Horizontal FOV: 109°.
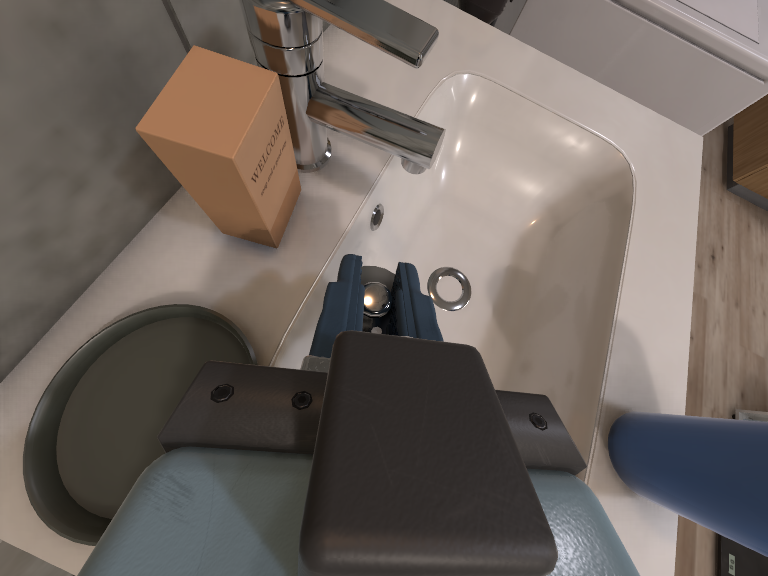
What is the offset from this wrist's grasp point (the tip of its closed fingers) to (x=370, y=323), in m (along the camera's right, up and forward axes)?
(-0.004, -0.026, 0.005)

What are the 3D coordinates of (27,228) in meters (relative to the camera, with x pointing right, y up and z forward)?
(-0.190, 0.032, 0.146)

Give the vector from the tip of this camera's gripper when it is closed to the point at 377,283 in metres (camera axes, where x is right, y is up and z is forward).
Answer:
(0.001, -0.003, -0.008)

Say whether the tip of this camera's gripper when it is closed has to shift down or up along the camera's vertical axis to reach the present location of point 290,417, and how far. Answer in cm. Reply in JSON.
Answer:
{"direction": "down", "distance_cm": 3.4}

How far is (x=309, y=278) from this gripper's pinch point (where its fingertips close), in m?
0.082

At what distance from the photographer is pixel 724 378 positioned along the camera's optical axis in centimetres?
125.9

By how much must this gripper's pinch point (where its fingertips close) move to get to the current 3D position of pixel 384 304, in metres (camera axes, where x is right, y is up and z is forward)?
(0.005, -0.014, -0.011)

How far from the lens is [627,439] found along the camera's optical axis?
0.204 m

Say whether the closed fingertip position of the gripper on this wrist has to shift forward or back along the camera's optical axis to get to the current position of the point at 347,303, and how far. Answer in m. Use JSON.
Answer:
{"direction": "back", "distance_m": 0.046}

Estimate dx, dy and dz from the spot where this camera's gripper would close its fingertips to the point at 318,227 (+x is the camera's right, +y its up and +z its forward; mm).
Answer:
(-51, 46, 74)

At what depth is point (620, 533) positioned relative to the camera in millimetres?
201

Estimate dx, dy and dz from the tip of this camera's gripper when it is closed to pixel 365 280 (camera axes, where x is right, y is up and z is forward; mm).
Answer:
(-7, 0, 12)

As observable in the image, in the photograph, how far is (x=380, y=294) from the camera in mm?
149

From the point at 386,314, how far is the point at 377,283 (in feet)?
0.081

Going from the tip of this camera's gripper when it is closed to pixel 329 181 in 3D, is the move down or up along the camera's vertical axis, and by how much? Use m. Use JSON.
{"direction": "up", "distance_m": 0.091}

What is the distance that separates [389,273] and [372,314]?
39 mm

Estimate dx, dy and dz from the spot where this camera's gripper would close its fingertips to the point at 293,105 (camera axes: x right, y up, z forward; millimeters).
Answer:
(-57, 119, 28)

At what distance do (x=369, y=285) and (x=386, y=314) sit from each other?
26mm

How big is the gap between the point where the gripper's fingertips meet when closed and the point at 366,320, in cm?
2.6

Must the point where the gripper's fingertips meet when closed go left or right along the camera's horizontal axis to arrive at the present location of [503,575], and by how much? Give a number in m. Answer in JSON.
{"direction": "right", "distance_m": 0.018}
